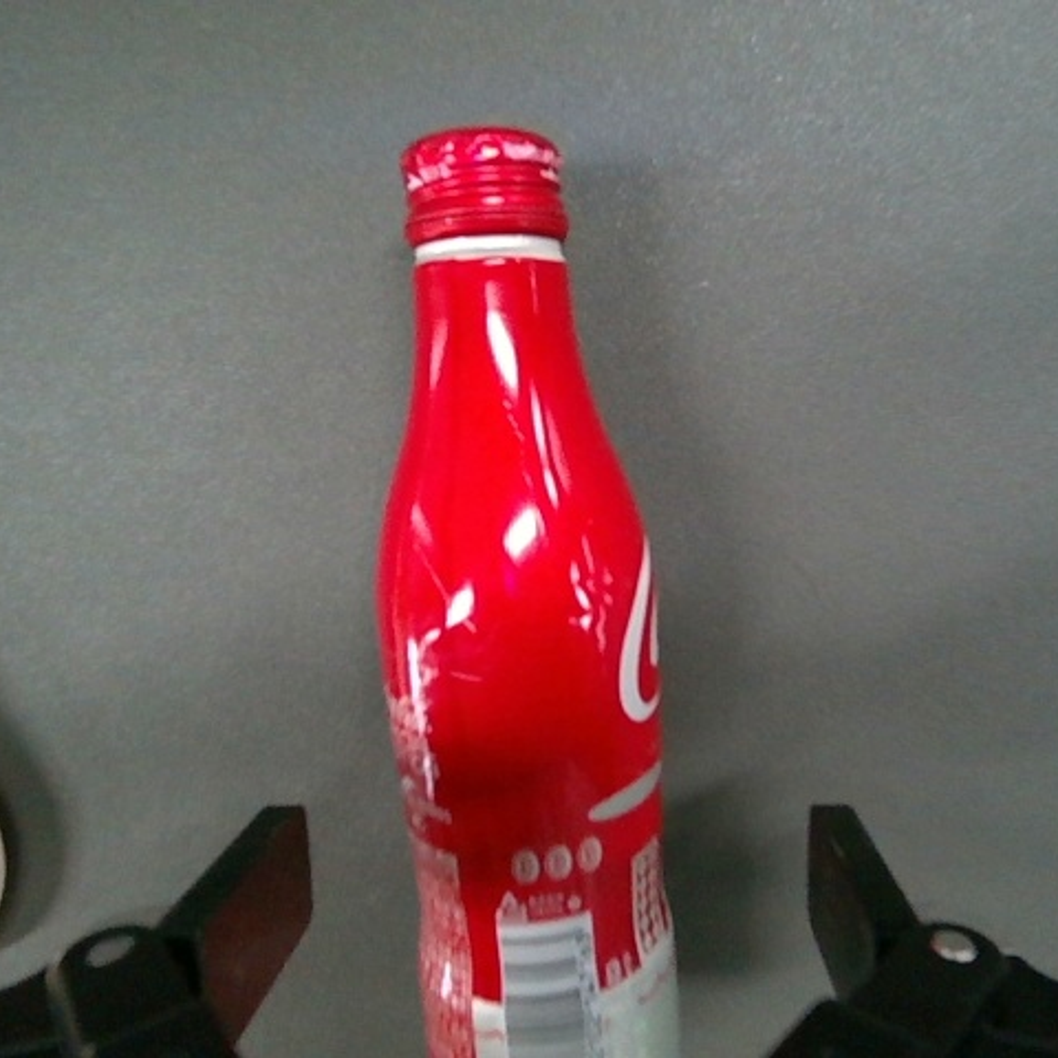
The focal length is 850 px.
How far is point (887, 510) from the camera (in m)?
0.181
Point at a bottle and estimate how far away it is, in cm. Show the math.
Location: (516, 589)
Opposite edges: (377, 603), (652, 588)
Size in pixels = √((652 − 377)² + (603 − 588)²) = 275 px
True size ≈ 4.7 cm
Depth = focal length × true size ÷ size in pixels = 850 × 4.7 ÷ 275 = 14.5 cm
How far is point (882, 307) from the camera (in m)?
0.174
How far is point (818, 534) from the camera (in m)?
0.182
